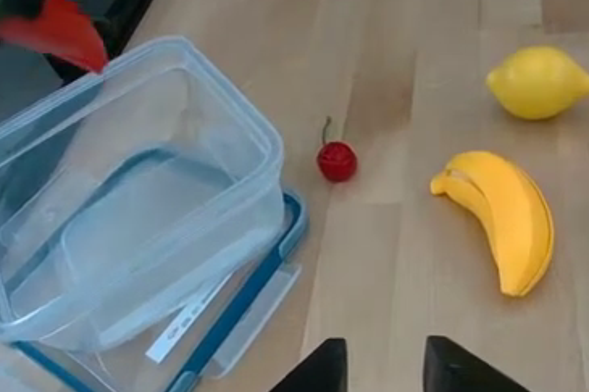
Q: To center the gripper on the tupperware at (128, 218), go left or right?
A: The side of the gripper that the tupperware at (128, 218) is on is the left.
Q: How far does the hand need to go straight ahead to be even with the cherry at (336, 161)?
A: The along-axis distance from the fingertips to the cherry at (336, 161) works out to 24.1 cm.
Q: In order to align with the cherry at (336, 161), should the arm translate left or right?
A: The lateral correction needed for the cherry at (336, 161) is to the left.
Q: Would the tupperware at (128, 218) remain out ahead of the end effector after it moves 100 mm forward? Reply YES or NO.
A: YES
